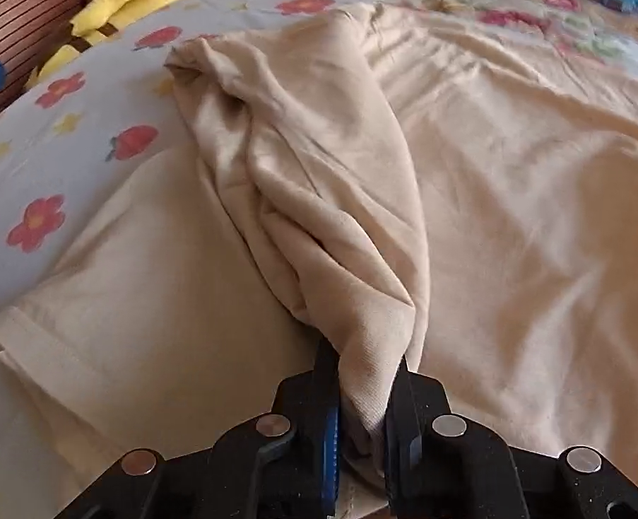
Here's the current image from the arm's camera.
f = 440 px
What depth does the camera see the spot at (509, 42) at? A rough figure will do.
I'd estimate 10 in.

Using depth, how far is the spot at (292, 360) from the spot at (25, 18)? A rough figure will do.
Around 37 in.

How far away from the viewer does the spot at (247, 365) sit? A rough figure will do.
5 in, roughly.

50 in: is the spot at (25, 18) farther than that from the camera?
No.

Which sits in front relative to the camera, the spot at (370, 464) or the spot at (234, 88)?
The spot at (370, 464) is closer to the camera.

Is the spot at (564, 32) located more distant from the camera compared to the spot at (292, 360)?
Yes.

